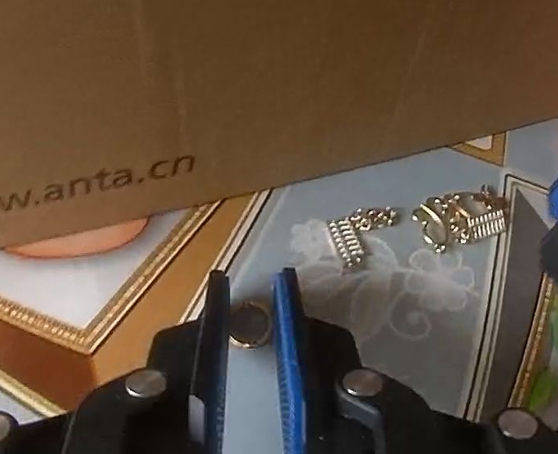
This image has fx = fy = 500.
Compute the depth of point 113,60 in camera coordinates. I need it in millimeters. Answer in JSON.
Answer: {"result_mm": 93}
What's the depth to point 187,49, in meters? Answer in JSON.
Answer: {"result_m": 0.098}
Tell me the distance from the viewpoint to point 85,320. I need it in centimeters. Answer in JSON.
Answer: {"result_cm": 12.5}
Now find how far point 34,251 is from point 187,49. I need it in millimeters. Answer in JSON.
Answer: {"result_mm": 78}
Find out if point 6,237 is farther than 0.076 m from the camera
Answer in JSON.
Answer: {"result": true}
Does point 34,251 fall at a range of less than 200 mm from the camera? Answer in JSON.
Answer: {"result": true}
